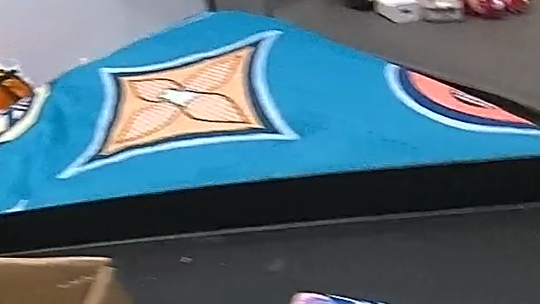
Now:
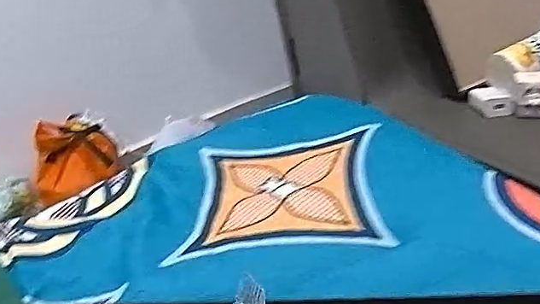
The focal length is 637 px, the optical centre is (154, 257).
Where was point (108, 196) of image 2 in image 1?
[10, 121]
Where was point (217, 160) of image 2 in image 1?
[116, 77]
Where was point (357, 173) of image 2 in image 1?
[257, 76]
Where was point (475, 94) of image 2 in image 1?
[381, 1]
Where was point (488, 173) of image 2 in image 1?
[391, 66]
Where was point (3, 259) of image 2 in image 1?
out of view
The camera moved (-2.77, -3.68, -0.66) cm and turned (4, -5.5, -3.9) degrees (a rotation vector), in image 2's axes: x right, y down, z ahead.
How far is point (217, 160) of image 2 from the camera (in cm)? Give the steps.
Same point in image 1: (116, 77)
Lens distortion: too large to triangulate
Estimated depth ≈ 61.8 cm
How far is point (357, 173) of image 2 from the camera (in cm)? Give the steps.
Same point in image 1: (257, 76)
Lens distortion: too large to triangulate
Estimated depth ≈ 52.1 cm
